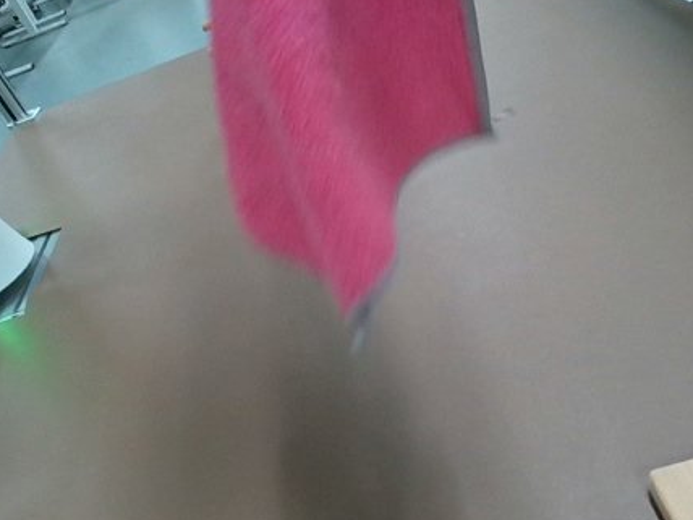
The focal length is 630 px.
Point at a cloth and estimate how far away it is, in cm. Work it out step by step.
Position in the image: (348, 65)
Endpoints: (223, 129), (488, 120)
Size in the image = √((488 − 223)² + (129 − 120)²) = 265 px
Actual size ≈ 11.9 cm
Distance from the camera = focal length × actual size / size in the image = 630 × 11.9 / 265 = 28.3 cm
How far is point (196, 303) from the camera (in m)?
0.686
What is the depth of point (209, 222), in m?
0.801
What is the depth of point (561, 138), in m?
0.686
